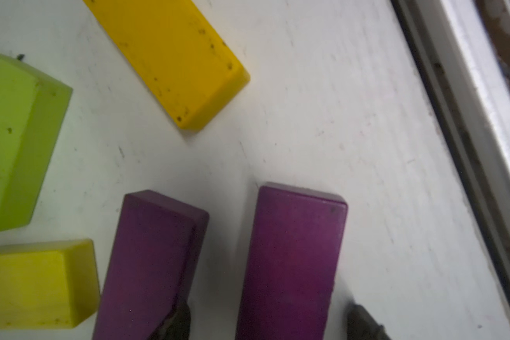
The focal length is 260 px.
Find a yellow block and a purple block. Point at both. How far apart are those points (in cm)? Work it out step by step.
Yellow block: pixel (177, 53), depth ≈ 8.6 cm
Purple block: pixel (299, 217), depth ≈ 8.6 cm
Gap across the image ≈ 6.4 cm
Depth gap = 8.6 - 8.6 = 0.0 cm
Distance = √(gap across the image² + depth gap²) = √(6.4² + 0.0²) = 6.4 cm
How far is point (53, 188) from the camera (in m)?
0.115
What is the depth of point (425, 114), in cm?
9.0
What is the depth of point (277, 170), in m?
0.099
